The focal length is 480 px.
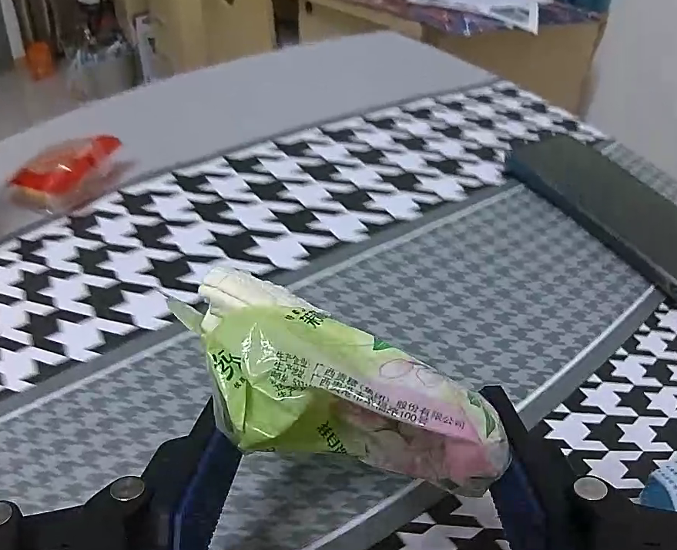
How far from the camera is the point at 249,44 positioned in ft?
3.184

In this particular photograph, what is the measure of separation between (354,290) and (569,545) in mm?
162

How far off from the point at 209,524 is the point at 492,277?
0.592 feet

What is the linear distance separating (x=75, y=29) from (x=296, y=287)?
3.227 m

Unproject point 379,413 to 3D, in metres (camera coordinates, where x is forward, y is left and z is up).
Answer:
(0.083, -0.007, -0.025)

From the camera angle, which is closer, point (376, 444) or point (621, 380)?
point (376, 444)

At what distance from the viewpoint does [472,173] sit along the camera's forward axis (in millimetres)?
288

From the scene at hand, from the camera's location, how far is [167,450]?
0.090 m

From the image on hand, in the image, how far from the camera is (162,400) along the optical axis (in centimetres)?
17.4

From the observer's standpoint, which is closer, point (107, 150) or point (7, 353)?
point (7, 353)

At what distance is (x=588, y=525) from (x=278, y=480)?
112 mm

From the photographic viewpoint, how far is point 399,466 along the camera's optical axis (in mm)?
91

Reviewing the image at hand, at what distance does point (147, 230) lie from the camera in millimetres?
246

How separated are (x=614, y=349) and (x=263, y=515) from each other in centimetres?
16.7

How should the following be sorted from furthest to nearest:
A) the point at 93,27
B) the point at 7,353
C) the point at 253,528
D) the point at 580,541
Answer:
the point at 93,27, the point at 7,353, the point at 253,528, the point at 580,541

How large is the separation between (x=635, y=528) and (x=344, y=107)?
0.341 meters

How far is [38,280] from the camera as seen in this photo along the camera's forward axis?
0.218 metres

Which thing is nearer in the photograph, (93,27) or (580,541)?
(580,541)

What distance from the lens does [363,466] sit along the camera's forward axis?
0.516 feet

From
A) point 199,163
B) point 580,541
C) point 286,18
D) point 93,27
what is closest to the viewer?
point 580,541

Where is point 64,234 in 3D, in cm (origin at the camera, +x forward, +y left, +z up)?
(24.3, 16.0, 2.3)

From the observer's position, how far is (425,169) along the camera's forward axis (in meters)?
0.291

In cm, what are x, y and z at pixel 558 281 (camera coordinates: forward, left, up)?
(22.2, -11.1, -0.3)
